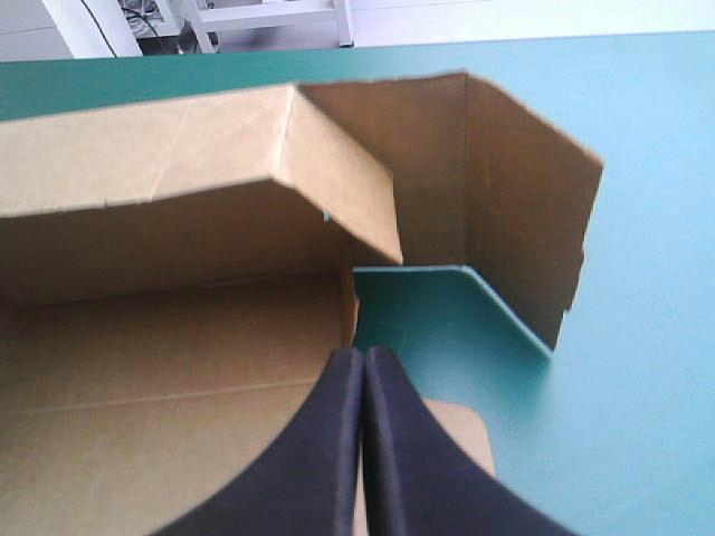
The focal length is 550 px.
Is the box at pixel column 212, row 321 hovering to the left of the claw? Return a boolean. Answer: True
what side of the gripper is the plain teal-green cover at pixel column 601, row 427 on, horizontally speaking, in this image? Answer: Right
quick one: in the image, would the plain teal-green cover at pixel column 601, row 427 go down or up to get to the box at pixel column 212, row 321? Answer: Up
